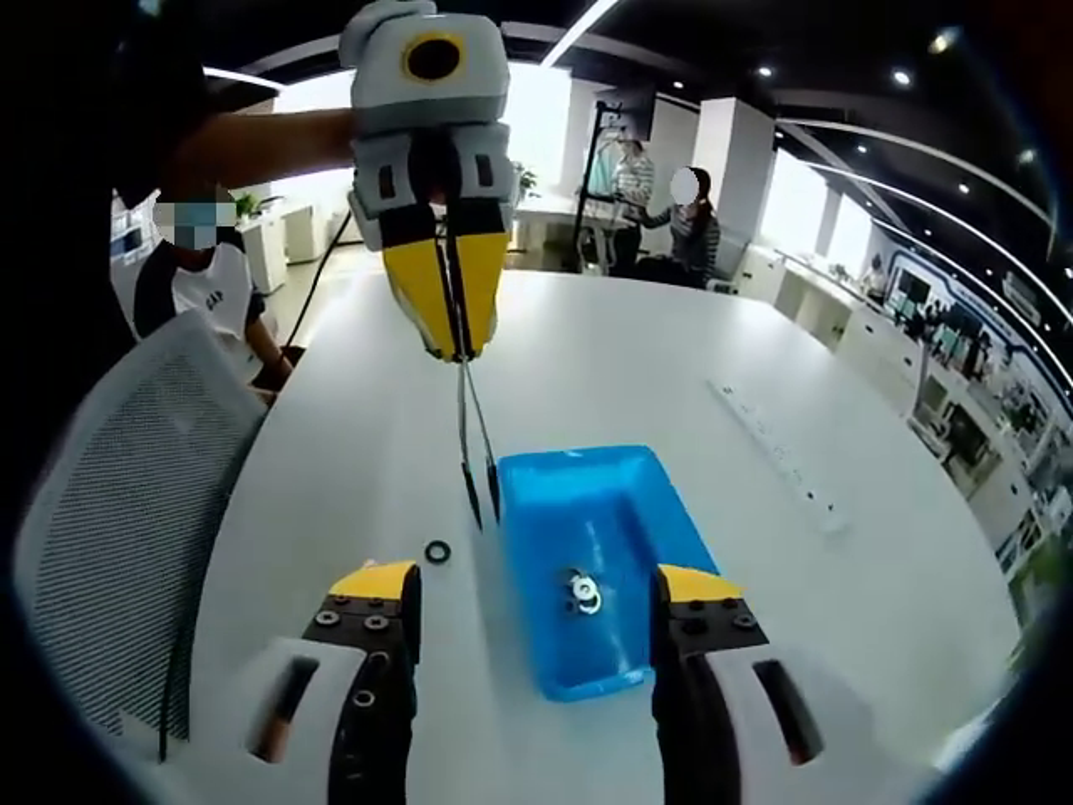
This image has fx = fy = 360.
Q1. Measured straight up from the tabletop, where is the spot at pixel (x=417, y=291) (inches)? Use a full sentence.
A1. Measured up from the tabletop, the spot at pixel (x=417, y=291) is at 7.5 inches.

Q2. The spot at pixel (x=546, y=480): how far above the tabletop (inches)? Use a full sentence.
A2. Relative to the tabletop, the height of the spot at pixel (x=546, y=480) is 1.2 inches.

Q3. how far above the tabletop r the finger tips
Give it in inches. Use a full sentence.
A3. The fingertips are 4.2 inches off the tabletop.

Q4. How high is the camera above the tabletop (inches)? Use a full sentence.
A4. The camera is 9.2 inches above the tabletop.

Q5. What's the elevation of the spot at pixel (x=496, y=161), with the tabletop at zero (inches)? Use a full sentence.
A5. The spot at pixel (x=496, y=161) is 9.3 inches above the tabletop.

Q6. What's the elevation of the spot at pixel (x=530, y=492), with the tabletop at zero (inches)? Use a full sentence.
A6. Relative to the tabletop, the height of the spot at pixel (x=530, y=492) is 0.8 inches.

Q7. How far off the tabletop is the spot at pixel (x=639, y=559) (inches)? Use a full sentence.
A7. Relative to the tabletop, the height of the spot at pixel (x=639, y=559) is 0.0 inches.

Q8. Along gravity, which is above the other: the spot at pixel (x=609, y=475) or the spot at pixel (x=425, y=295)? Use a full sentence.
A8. The one that's higher is the spot at pixel (x=425, y=295).

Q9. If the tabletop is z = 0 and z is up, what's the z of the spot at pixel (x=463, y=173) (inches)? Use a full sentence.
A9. Measured up from the tabletop, the spot at pixel (x=463, y=173) is at 9.1 inches.

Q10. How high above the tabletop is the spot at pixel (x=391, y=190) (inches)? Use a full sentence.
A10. Relative to the tabletop, the height of the spot at pixel (x=391, y=190) is 8.8 inches.

